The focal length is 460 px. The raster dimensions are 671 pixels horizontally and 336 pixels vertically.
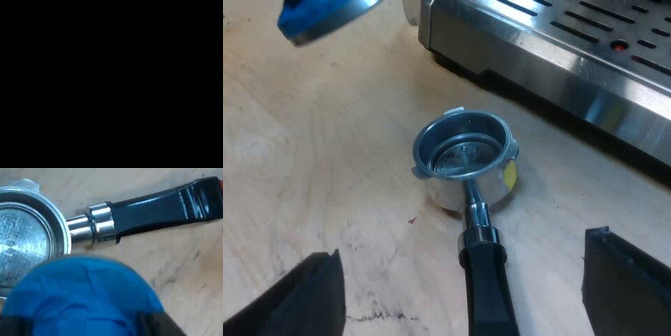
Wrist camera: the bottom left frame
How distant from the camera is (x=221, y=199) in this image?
0.903ft

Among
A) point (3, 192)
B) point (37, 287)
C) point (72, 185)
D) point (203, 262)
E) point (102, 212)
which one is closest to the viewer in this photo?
point (37, 287)

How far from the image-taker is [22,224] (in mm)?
241

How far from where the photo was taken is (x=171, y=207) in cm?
26.9

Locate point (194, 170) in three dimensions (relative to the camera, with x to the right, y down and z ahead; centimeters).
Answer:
(5.4, -5.3, 30.8)

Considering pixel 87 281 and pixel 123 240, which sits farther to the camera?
pixel 123 240

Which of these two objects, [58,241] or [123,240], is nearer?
[58,241]

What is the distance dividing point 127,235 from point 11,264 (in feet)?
0.23

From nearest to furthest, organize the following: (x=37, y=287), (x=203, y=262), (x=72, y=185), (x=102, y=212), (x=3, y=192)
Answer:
1. (x=37, y=287)
2. (x=3, y=192)
3. (x=102, y=212)
4. (x=72, y=185)
5. (x=203, y=262)

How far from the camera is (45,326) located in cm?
10.9

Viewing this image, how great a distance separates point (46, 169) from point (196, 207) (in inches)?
3.62

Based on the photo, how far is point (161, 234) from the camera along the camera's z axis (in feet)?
0.96

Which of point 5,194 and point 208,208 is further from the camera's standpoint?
point 208,208

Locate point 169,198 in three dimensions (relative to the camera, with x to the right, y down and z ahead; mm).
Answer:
(33, -31, 270)

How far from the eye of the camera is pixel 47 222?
9.37 inches

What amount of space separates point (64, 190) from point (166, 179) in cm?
6.9

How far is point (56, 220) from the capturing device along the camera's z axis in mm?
232

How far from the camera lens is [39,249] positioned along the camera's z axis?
242 millimetres

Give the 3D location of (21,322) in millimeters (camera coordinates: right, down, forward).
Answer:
(-22, 17, 110)

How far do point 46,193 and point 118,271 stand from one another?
0.521 ft

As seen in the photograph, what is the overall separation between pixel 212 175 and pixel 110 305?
0.21 m

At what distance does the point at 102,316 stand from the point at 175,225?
6.62 inches

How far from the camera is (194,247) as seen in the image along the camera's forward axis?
0.985 ft
